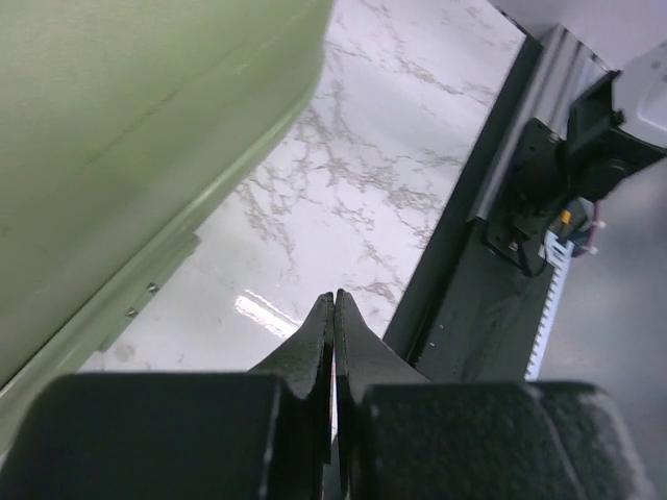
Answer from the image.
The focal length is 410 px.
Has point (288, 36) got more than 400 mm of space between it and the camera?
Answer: Nope.
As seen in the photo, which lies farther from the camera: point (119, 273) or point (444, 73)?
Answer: Point (444, 73), it's more distant.
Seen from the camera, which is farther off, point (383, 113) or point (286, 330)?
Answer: Farther: point (383, 113)
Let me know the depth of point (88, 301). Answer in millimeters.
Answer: Estimated at 158 mm.
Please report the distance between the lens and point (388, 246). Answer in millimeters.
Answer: Approximately 387 mm.
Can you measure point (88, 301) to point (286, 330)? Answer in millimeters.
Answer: Just about 186 mm.
